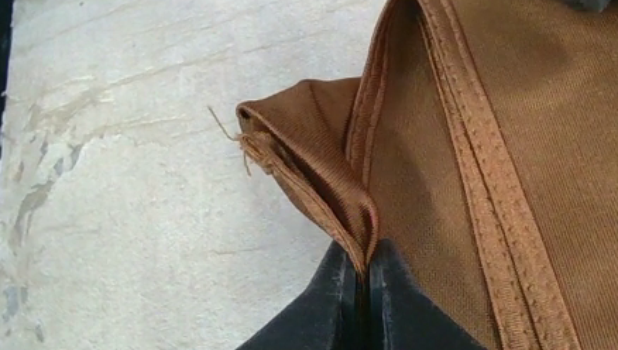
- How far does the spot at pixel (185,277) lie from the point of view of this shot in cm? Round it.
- around 18 centimeters
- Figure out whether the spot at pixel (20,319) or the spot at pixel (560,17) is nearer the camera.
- the spot at pixel (560,17)
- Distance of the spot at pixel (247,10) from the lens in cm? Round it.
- around 23 centimeters
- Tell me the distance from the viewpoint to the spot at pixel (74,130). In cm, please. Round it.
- around 24 centimeters
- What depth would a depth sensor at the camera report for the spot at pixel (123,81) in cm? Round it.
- around 24 centimeters
